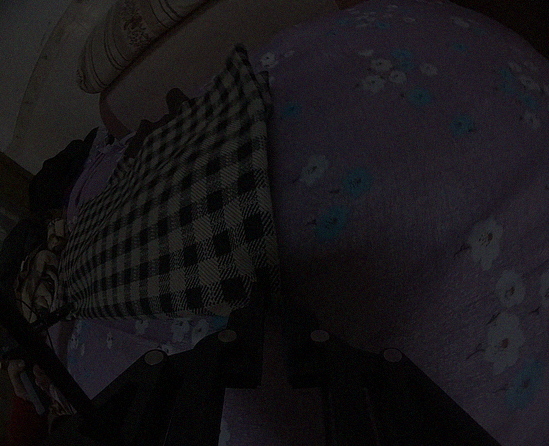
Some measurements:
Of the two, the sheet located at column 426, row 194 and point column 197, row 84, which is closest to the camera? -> sheet located at column 426, row 194
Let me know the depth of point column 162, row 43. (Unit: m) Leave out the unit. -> 0.387
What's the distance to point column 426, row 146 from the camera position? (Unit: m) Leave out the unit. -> 0.124
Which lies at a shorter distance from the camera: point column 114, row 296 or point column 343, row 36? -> point column 114, row 296
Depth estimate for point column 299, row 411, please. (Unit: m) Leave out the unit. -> 0.094
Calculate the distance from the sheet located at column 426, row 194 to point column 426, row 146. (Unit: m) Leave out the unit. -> 0.038
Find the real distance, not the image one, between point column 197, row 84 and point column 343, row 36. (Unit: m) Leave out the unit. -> 0.365
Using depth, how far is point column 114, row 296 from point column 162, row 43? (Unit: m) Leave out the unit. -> 0.544
